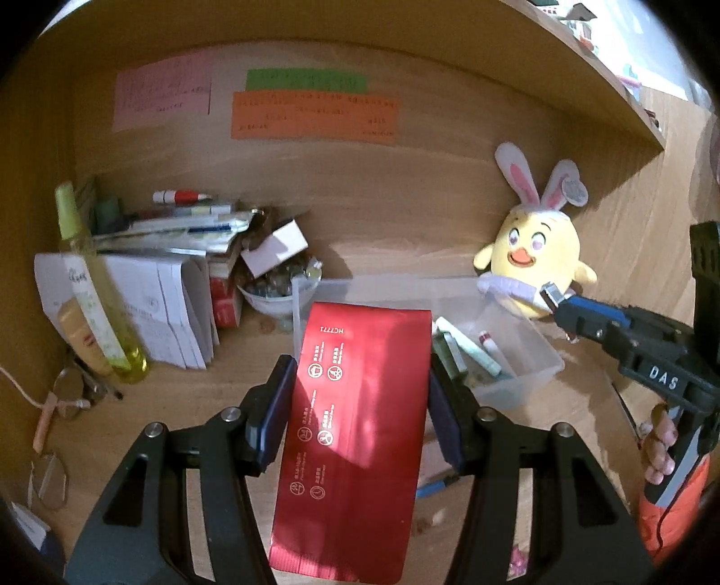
The z-distance from the camera to the flat red box @ column 360, row 432 is 91 millimetres.
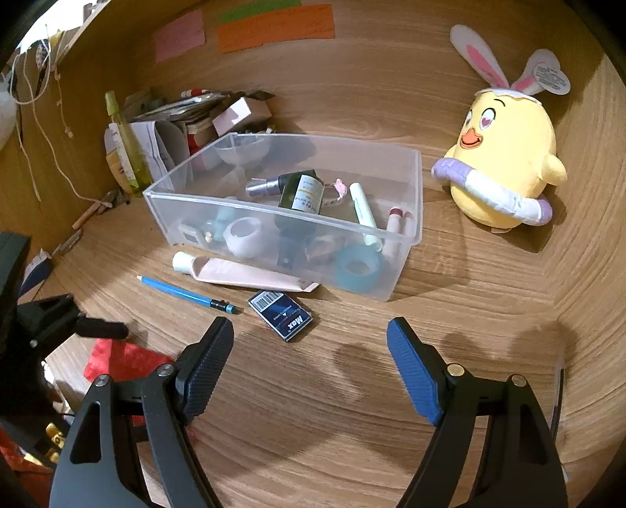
The z-distance from the camera to the spot at pixel column 213, row 447 is 117 millimetres.
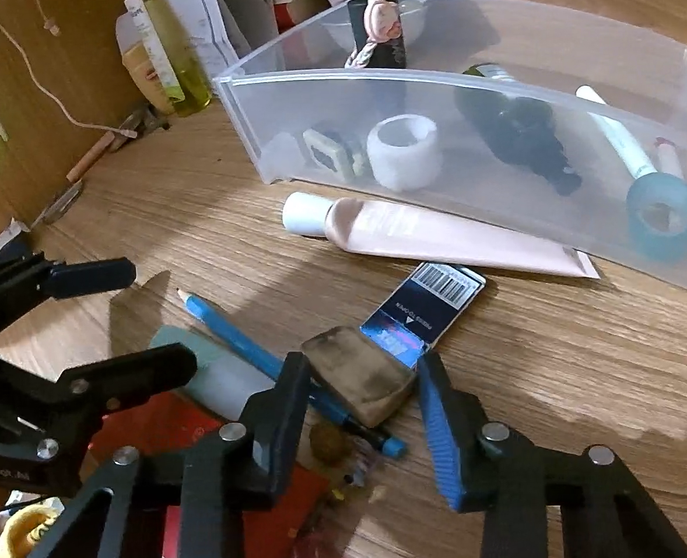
The z-distance from the camera to the white tape roll @ column 405, row 151 is 150 millimetres.
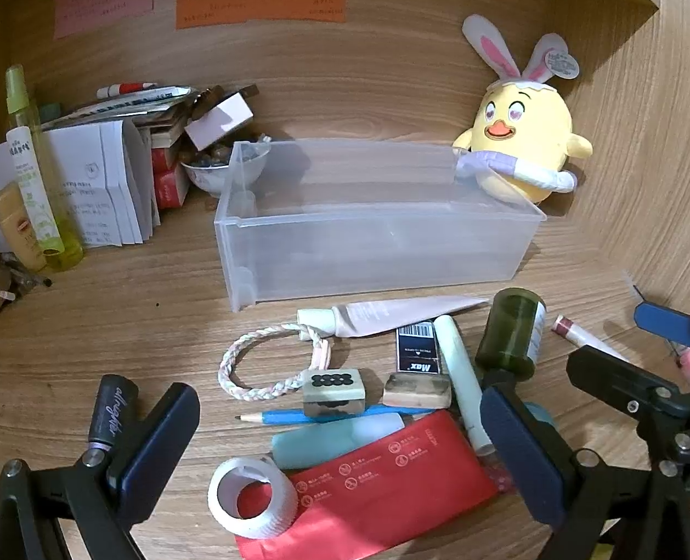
The z-distance from the camera to the spot at pixel column 379, row 350 is 226 millimetres.
